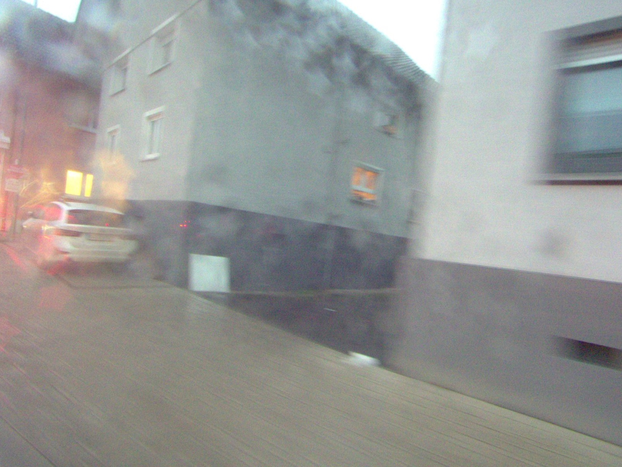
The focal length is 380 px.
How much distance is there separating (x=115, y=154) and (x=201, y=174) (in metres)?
5.68

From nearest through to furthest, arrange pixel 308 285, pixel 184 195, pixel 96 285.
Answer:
pixel 96 285 → pixel 184 195 → pixel 308 285

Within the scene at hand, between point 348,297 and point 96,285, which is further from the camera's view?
point 348,297

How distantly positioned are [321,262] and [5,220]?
14.1 meters

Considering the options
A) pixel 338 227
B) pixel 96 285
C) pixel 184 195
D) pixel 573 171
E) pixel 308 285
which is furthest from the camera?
pixel 338 227

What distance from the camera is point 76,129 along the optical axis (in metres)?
18.2

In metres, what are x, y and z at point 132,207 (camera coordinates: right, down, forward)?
(-4.93, -0.68, 10.71)

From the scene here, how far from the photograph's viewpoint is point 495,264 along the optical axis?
3.84 m

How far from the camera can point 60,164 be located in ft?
58.4

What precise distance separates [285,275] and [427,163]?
6623 mm

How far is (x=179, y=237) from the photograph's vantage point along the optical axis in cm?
850

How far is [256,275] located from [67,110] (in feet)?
46.5

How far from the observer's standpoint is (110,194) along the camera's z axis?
1231 cm

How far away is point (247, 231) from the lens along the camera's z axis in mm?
9549

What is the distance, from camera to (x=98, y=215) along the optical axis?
8.40m

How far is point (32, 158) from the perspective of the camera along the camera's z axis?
55.7 feet

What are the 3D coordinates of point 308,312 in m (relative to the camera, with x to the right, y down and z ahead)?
(-0.07, 2.20, 11.08)

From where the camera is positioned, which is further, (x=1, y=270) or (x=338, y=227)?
(x=338, y=227)

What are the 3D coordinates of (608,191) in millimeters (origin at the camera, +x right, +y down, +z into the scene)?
(2594, -348, 3306)

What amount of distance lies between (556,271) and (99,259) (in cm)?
815

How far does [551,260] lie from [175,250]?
7.29 m

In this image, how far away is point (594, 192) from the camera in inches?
133
